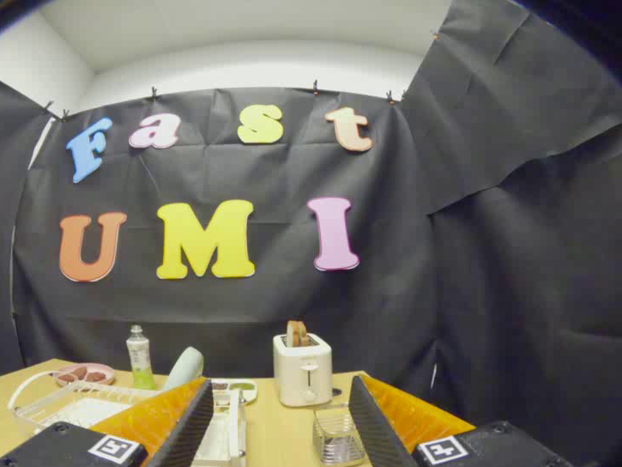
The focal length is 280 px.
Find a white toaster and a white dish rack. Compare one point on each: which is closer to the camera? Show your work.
White toaster: at (303, 362), depth ~ 58.0 cm
White dish rack: at (82, 403), depth ~ 42.8 cm
Compare the depths: 42.8 < 58.0
Closer: white dish rack
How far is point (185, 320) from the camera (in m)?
0.871
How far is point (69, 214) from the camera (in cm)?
81.4
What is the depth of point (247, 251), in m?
0.924
